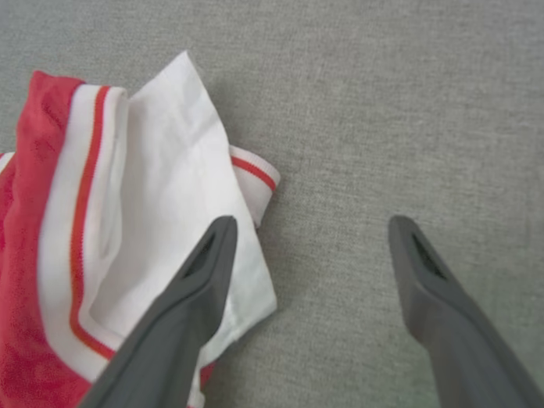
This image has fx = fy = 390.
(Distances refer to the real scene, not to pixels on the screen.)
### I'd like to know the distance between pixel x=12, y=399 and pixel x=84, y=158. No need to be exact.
0.08 meters

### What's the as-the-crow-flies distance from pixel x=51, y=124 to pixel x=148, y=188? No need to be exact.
0.04 meters

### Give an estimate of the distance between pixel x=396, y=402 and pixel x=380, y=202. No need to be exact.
0.07 meters

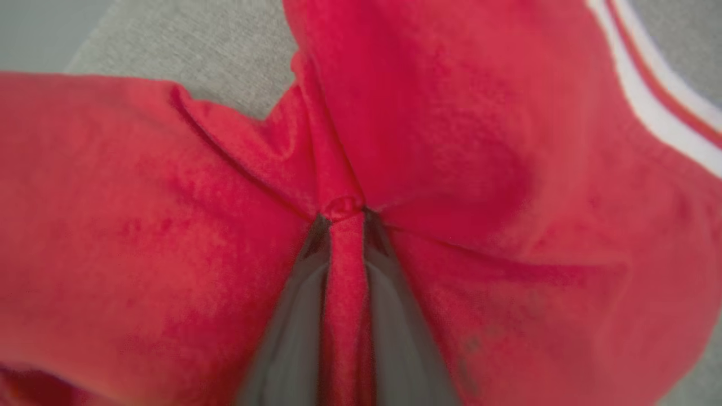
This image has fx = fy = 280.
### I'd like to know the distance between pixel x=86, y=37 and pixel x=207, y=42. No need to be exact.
0.06 meters

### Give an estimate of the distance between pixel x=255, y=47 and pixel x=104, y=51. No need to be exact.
0.07 meters

